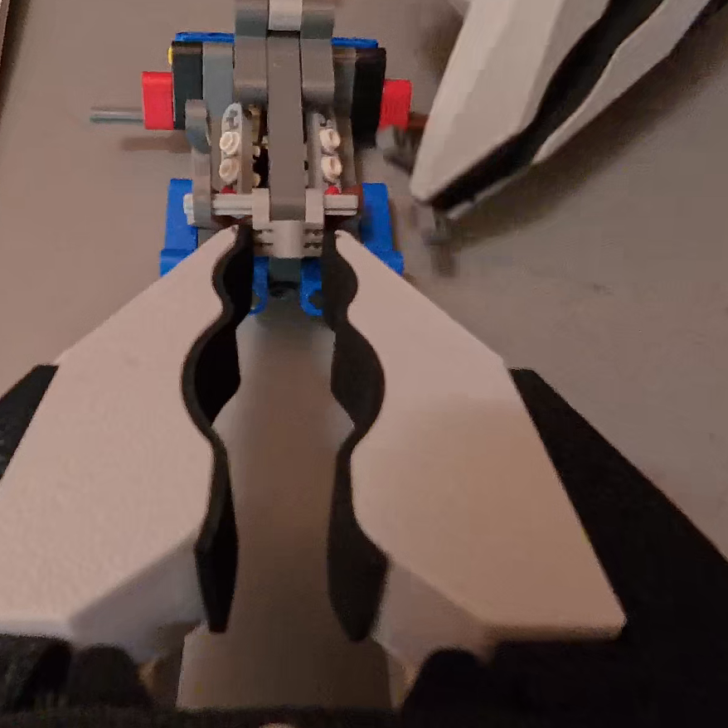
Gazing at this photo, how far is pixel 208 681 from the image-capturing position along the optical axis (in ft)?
0.488

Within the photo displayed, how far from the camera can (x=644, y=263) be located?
19.0 centimetres

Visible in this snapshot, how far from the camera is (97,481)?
0.250ft

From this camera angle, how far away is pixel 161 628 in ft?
0.230

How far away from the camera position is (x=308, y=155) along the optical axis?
160mm

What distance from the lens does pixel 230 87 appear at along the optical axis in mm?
162

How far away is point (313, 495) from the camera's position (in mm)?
163
